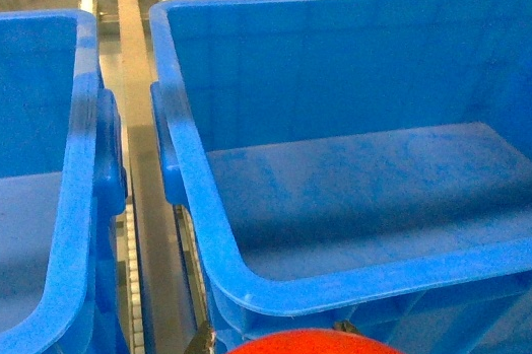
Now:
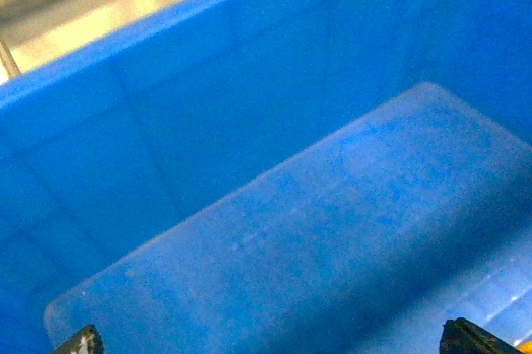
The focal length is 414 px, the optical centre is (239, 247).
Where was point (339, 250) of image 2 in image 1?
[389, 186]
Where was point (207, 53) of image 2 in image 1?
[355, 24]
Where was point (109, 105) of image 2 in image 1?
[295, 29]
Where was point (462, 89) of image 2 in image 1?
[504, 130]
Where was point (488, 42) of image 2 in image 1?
[528, 95]
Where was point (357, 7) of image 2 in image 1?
[446, 38]
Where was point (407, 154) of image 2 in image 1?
[454, 154]
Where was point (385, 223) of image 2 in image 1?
[425, 183]
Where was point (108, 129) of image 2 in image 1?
[287, 43]
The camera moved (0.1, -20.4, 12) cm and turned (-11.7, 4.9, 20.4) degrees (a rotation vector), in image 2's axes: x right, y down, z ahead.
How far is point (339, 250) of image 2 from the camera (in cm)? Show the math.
In image 1: (389, 186)
Lens distortion: small
Without the rotation = (389, 186) rotated by (11.7, -4.9, -20.4) degrees = (312, 55)
Parallax in y = 55 - 250 = -195 px
Pixels from centre = 55 - 247 = -192 px
Depth = (focal length · move down - pixels from centre · move ahead) / parallax = (414 · (-20.4) - (-192) · 12) / (-195) = (-8445.6 - (-2304)) / (-195) = -6141.6 / (-195) = 31.5 cm
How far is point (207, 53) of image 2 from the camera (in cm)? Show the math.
In image 1: (355, 24)
Lens distortion: small
Without the rotation = (355, 24) rotated by (11.7, -4.9, -20.4) degrees = (221, -121)
Parallax in y = -121 - 53 = -174 px
Pixels from centre = -121 - 247 = -368 px
Depth = (focal length · move down - pixels from centre · move ahead) / parallax = (414 · (-20.4) - (-368) · 12) / (-174) = (-8445.6 - (-4416)) / (-174) = -4029.6 / (-174) = 23.2 cm
